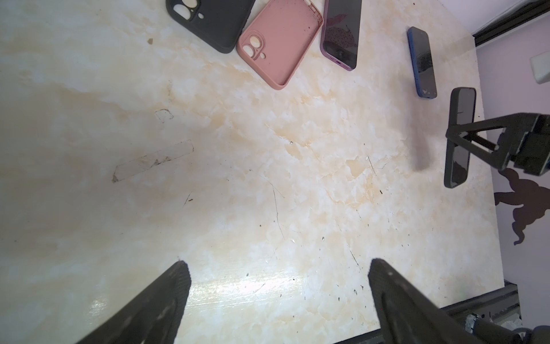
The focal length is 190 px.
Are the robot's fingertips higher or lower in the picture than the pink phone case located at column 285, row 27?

lower

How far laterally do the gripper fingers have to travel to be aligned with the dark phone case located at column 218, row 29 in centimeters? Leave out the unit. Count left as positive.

6.4

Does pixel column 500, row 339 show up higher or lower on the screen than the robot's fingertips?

lower

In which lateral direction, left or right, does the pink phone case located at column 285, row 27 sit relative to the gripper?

right

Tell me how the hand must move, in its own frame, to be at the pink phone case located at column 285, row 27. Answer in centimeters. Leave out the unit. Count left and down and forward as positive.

[-1.4, -12.6, 25.5]

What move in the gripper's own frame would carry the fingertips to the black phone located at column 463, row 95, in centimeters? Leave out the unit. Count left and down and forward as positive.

[-29.3, -4.3, 24.8]

